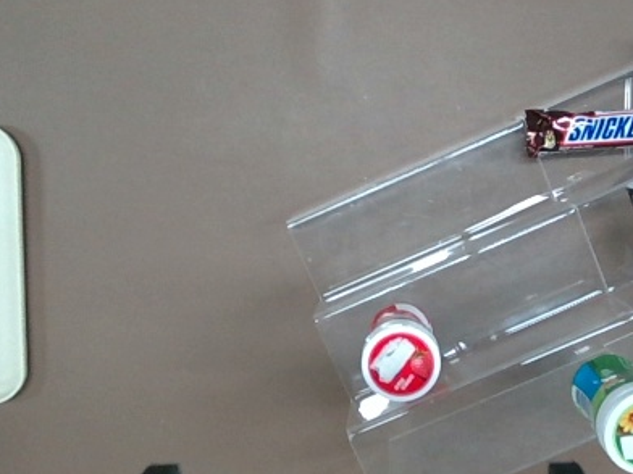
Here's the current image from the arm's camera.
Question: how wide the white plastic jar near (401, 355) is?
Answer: 4.8 cm wide.

